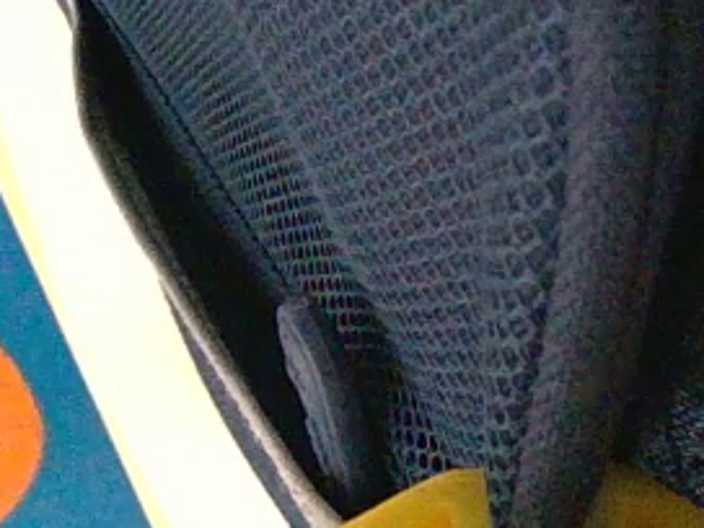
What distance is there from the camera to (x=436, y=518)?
0.265 feet

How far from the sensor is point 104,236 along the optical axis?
2.297ft

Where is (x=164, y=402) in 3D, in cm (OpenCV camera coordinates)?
(-12.0, 9.0, 71.0)

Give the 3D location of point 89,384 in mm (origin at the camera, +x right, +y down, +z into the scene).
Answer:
(-165, 75, 698)

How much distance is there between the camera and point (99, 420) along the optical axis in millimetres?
700

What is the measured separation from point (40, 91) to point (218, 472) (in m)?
0.277

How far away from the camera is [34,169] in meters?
0.688

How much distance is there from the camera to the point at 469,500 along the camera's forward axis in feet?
0.270

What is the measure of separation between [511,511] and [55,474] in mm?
651

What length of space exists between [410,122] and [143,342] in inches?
25.34

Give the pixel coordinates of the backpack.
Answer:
(557, 143)

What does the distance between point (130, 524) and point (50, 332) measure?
0.135 metres

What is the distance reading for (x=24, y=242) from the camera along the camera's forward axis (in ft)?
2.256

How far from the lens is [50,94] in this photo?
690 millimetres

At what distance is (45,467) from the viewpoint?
691mm
